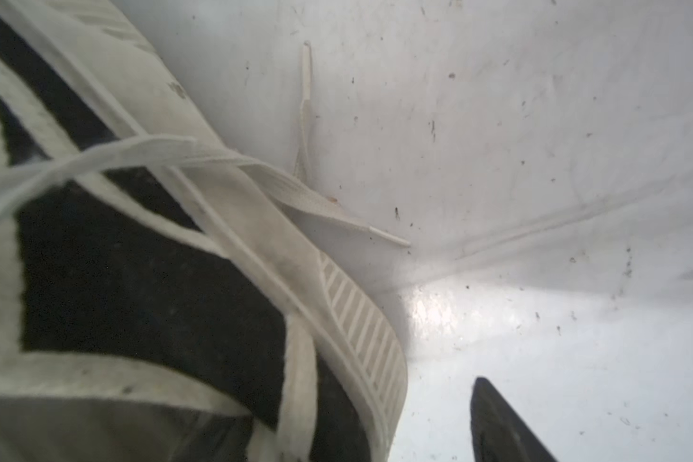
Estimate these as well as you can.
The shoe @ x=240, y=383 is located 3.9 centimetres from the end effector's fingertips.
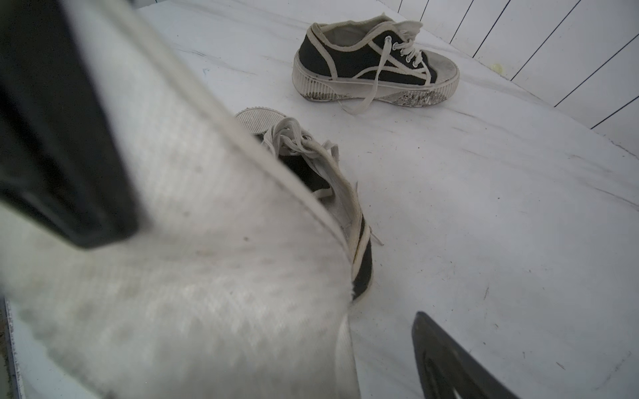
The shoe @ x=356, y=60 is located 29.6 centimetres from the end effector's fingertips.
